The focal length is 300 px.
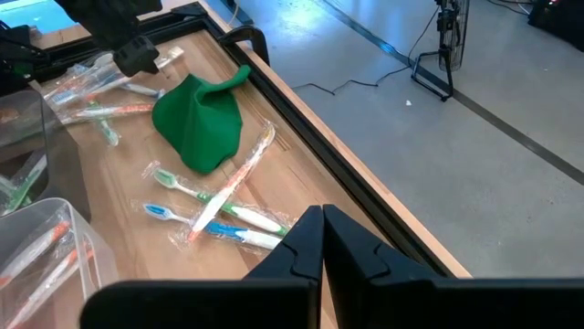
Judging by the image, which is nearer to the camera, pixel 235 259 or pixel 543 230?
pixel 235 259

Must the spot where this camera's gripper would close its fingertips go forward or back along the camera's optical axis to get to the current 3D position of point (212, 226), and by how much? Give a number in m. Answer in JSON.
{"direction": "forward", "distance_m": 0.214}

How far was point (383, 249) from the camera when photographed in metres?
0.068

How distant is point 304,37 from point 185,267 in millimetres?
2202

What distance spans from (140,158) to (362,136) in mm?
1315

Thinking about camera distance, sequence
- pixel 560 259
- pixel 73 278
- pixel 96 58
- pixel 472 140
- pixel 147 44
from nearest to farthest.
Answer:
pixel 73 278 → pixel 147 44 → pixel 96 58 → pixel 560 259 → pixel 472 140

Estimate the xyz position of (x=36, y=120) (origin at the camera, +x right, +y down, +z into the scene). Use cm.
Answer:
(-36.1, -6.0, 40.1)

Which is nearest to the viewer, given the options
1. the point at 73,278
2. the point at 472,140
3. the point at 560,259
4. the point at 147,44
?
the point at 73,278

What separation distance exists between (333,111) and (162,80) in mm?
1293

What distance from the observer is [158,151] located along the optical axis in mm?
405

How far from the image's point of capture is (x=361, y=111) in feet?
5.569

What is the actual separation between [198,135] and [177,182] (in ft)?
0.208

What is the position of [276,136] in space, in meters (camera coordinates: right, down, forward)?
(-0.029, -0.038, 0.414)

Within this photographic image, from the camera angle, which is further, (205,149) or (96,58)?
(96,58)

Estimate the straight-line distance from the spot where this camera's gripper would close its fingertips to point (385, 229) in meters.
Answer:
0.230

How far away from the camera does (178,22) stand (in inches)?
23.11

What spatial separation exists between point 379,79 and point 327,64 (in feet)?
1.199

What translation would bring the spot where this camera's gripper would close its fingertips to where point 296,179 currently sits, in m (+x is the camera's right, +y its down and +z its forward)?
(-0.013, 0.001, 0.260)

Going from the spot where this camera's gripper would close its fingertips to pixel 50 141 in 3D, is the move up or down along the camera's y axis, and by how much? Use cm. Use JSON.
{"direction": "up", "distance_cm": 4.4}

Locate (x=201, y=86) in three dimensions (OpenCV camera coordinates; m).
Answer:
(-0.129, -0.103, 0.392)

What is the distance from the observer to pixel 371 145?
1541 millimetres

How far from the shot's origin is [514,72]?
1.891 m

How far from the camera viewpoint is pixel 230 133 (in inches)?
15.71

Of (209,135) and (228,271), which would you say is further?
(209,135)

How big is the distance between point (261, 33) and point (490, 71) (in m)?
1.935

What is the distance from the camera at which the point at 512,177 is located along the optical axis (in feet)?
4.572

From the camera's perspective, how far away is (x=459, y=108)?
1.695 metres
